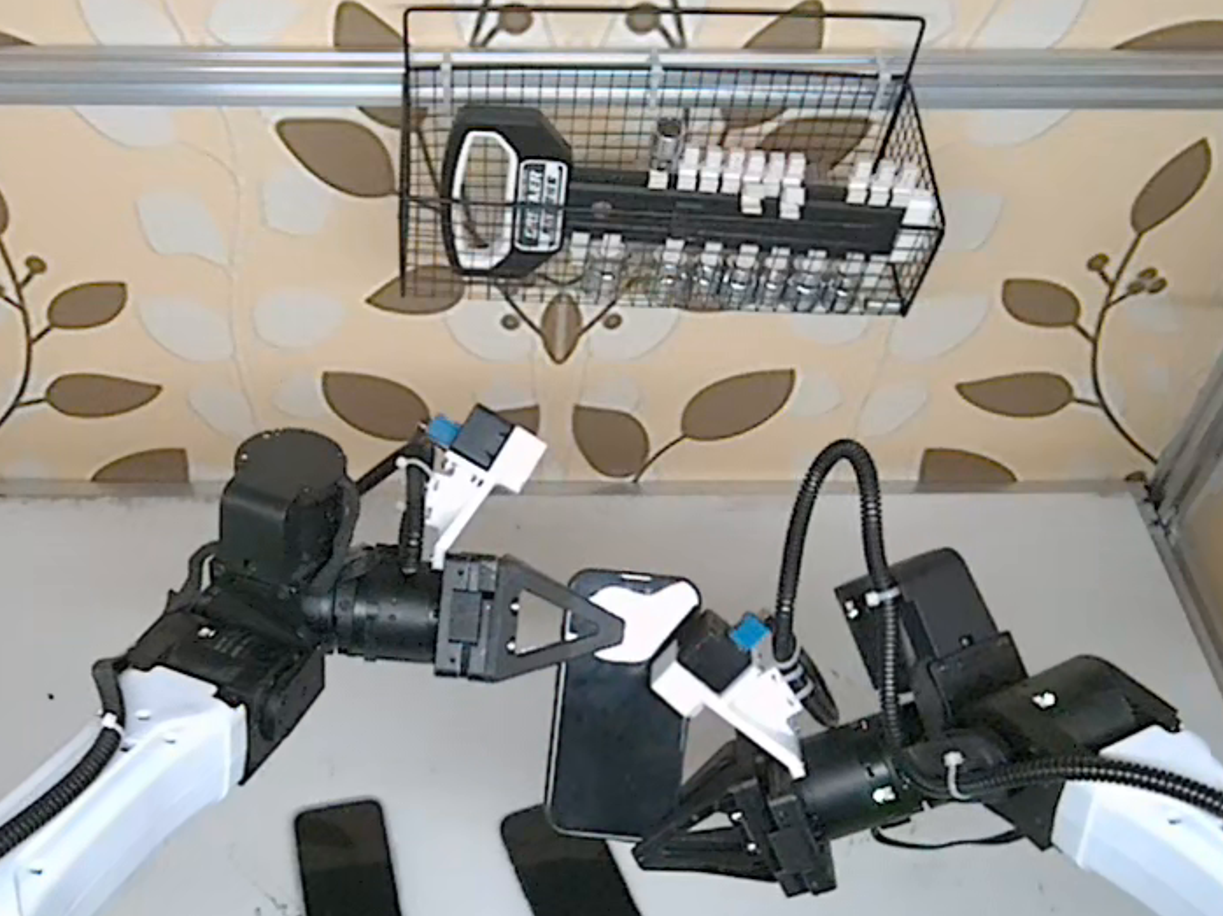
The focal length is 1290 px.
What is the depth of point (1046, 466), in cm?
123.9
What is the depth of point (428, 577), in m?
0.69
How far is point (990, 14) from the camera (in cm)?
91.1
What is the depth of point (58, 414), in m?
1.21
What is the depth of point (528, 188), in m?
0.84
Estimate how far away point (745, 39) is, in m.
0.93
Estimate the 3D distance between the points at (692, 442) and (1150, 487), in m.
0.45
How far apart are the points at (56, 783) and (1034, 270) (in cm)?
90.9
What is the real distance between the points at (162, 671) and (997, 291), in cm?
82.2
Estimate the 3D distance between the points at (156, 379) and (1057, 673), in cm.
83.4
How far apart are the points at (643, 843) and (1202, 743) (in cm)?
28.3
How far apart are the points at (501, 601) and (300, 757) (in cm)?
13.3
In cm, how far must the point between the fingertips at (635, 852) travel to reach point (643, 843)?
1.6
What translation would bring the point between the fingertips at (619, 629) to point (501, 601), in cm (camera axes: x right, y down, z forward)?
-6.5, -1.5, -2.1
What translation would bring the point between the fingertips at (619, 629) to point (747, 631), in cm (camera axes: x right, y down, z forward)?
6.1, 0.1, -4.2
